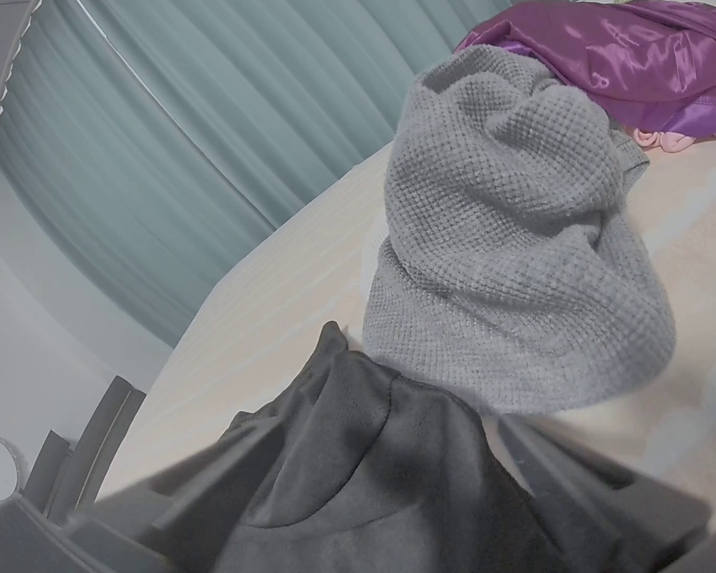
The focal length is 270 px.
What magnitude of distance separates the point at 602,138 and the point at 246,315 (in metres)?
0.516

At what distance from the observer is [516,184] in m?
0.084

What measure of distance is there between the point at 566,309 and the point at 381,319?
0.309 ft

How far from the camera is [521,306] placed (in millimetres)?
82

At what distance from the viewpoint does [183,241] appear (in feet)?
5.024

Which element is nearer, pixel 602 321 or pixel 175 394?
pixel 602 321

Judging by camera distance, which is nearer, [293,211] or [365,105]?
[365,105]

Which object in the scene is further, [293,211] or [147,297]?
[147,297]

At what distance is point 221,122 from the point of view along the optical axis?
1133mm

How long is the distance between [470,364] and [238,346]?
37.8 centimetres

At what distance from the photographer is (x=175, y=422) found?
14.68 inches

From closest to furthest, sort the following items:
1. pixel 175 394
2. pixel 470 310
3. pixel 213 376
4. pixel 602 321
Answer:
1. pixel 602 321
2. pixel 470 310
3. pixel 213 376
4. pixel 175 394

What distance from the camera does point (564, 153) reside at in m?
0.075

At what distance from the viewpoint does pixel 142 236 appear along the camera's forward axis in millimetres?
1512

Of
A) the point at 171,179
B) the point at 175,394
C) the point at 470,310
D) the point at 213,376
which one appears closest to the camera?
the point at 470,310

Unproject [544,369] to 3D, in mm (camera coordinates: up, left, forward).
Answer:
(-29, -65, 79)

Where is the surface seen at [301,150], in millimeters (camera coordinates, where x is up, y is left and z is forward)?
(650, 280, 1217)

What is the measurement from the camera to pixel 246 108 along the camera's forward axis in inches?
43.25

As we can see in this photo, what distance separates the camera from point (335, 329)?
21.9 centimetres

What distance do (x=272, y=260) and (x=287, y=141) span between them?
839 millimetres

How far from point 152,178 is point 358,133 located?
3.923ft

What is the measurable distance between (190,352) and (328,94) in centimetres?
115.3

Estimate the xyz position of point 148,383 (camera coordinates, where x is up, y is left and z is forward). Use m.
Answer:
(-0.772, 1.705, 1.829)
